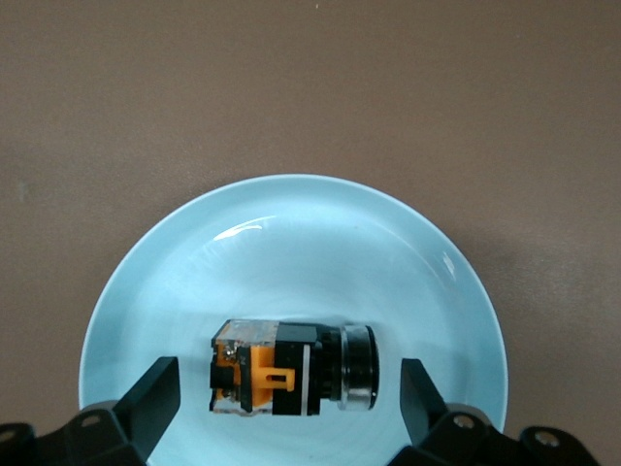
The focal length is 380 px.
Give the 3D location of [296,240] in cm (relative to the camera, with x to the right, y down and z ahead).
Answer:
(-0.8, 0.1, 17.3)

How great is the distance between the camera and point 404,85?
0.594ft

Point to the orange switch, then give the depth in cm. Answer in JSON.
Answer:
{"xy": [292, 382], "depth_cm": 14.6}

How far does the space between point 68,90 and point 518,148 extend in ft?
0.72

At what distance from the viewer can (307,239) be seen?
17.3 cm

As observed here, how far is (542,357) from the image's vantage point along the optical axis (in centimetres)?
18.4

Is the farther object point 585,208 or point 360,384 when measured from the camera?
point 585,208

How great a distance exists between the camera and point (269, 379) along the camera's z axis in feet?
0.48

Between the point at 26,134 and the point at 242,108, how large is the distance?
0.10m

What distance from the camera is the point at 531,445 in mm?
95

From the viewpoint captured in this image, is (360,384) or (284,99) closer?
(360,384)

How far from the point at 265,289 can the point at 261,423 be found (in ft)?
0.21

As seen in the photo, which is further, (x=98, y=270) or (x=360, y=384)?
(x=98, y=270)

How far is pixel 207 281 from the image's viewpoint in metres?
0.17

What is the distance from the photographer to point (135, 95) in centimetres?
17.7

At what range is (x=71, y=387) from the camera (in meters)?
0.18

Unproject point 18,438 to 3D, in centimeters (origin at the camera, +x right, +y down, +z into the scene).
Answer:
(-7.5, 5.1, 9.5)

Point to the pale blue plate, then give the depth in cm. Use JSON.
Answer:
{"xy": [292, 244], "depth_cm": 17.3}

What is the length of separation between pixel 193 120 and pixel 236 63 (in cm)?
3.4
